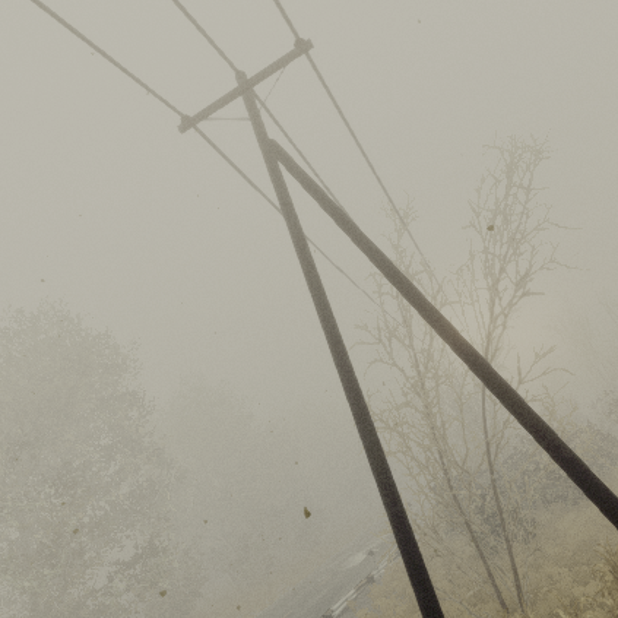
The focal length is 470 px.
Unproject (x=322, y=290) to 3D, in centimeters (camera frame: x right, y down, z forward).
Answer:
(23, -30, 747)

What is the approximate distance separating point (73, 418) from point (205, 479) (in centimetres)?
2218

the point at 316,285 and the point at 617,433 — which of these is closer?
the point at 316,285

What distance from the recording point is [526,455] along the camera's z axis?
23.8 meters

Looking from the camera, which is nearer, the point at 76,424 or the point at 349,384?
the point at 349,384

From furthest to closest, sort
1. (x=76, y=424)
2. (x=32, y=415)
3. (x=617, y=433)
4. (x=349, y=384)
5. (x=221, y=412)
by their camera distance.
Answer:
1. (x=221, y=412)
2. (x=617, y=433)
3. (x=76, y=424)
4. (x=32, y=415)
5. (x=349, y=384)

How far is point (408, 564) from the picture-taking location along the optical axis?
6.08m

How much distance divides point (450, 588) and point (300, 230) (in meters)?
14.4

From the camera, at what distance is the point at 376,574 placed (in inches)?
886

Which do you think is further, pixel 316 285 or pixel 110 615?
pixel 110 615

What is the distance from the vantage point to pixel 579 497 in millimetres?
19455

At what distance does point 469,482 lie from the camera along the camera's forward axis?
12.5m

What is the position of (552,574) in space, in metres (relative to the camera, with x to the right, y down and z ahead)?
(6.85, 7.44, 12.62)

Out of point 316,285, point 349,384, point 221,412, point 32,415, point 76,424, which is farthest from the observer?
point 221,412

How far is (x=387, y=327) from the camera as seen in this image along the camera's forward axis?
1461 cm

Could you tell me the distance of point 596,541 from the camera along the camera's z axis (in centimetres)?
1435

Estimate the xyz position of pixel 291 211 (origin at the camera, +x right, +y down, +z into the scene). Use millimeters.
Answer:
(-272, -1647, 7956)

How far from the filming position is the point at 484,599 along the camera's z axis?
14350mm

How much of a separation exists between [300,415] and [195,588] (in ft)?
98.7
